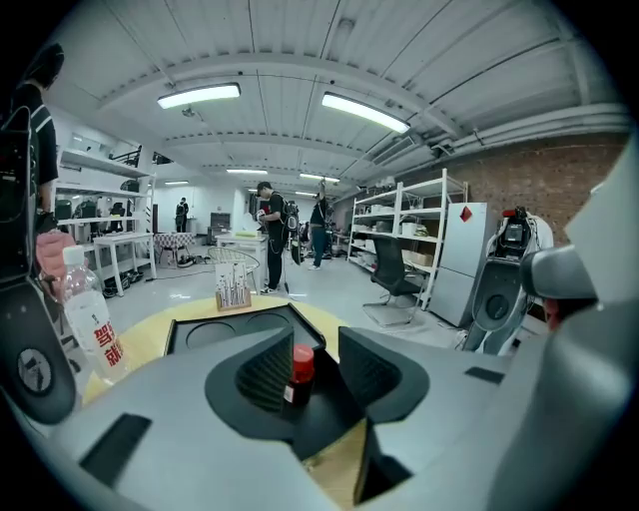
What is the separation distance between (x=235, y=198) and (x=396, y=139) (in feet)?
15.540

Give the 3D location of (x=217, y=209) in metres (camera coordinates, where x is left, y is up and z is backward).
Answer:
(3.490, 1.576, -4.438)

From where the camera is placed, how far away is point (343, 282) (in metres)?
2.907

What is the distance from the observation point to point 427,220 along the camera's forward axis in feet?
8.379

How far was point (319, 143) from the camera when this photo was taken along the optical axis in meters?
2.864

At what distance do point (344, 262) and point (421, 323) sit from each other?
307.3 centimetres

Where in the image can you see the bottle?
(297, 371)

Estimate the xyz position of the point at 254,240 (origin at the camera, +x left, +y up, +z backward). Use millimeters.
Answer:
(787, 184, -1715)

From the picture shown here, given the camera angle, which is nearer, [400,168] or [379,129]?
[379,129]

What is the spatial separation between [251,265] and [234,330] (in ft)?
4.885

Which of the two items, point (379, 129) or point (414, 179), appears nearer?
point (379, 129)

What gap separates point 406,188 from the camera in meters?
2.371

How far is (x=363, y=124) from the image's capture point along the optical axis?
2100mm

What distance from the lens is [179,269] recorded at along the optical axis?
225.8cm

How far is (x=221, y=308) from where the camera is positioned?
369 mm

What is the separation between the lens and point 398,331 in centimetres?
148.3

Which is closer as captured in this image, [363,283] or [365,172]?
[363,283]

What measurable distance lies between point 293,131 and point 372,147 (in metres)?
1.682
